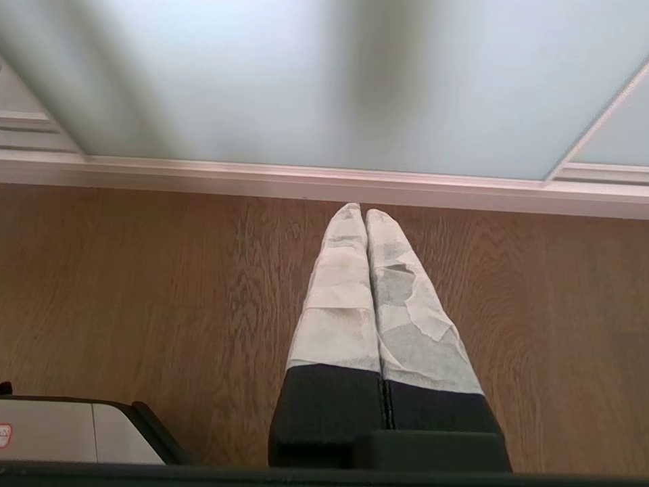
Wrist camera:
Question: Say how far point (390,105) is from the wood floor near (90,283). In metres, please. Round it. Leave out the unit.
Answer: 0.59

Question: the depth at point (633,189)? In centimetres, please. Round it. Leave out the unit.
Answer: 76

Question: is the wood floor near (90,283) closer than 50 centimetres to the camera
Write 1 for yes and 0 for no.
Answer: 0

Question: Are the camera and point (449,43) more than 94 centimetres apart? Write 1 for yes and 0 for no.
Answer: 0

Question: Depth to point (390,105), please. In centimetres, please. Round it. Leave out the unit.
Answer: 61

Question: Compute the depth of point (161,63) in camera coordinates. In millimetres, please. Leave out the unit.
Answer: 569

